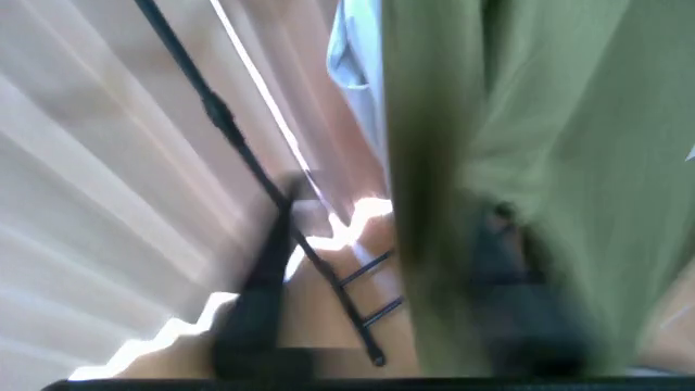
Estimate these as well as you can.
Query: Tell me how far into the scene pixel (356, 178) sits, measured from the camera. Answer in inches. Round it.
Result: 47 in
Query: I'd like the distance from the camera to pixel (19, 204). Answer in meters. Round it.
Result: 0.75 m
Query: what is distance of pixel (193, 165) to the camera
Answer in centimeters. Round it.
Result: 91 cm
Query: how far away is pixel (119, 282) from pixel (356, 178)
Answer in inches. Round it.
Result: 31 in
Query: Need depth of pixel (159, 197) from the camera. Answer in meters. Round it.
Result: 0.91 m
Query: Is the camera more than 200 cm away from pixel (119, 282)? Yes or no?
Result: no
